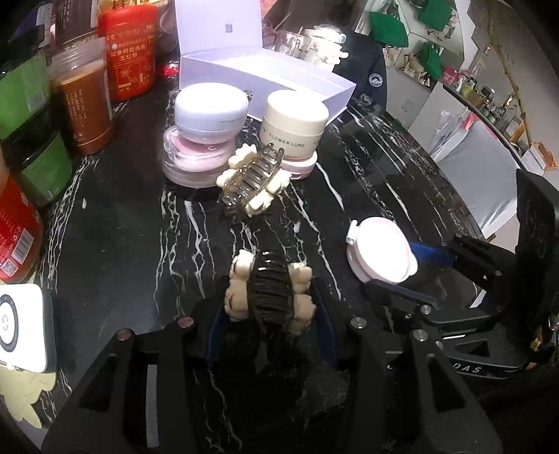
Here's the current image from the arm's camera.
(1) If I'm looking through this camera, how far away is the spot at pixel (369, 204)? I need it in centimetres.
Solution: 20.9 cm
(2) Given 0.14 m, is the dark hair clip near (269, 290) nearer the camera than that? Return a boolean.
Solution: true
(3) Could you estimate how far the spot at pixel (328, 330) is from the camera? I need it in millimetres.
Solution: 76 mm
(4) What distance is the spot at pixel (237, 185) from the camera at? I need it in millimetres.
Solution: 136 mm
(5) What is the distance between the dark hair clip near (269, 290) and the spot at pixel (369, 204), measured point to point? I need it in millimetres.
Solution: 163 mm
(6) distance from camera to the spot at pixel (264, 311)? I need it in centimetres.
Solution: 8.7 cm
